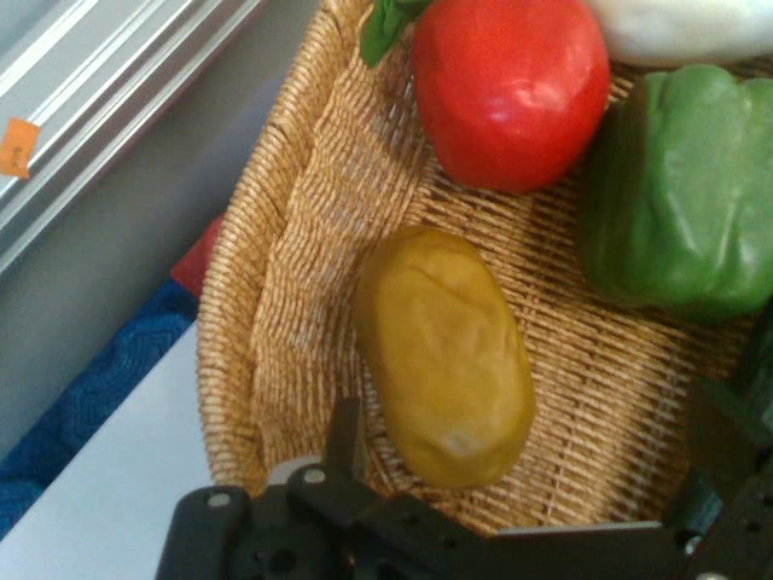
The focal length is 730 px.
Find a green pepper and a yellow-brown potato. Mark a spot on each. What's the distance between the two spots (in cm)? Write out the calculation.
Green pepper: at (684, 193), depth ~ 22.8 cm
Yellow-brown potato: at (443, 355), depth ~ 22.6 cm
Offset across the image ~ 9.0 cm
Depth offset = 22.8 - 22.6 = 0.2 cm
Total distance = sqrt(offset across the image**2 + depth offset**2) = sqrt(9.0**2 + 0.2**2) = 9.0 cm
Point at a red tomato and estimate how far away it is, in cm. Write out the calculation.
Position in the image: (511, 88)
Edge pixels: (417, 96), (608, 96)
Apparent span = 608 - 417 = 191 px
True span ~ 6.7 cm
Distance from the camera = focal length * true span / apparent span = 730 * 6.7 / 191 = 25.6 cm
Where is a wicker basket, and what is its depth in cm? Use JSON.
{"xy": [291, 278], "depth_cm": 26.3}
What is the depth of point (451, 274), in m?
0.23
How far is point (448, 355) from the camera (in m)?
0.23
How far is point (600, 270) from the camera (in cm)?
25.8
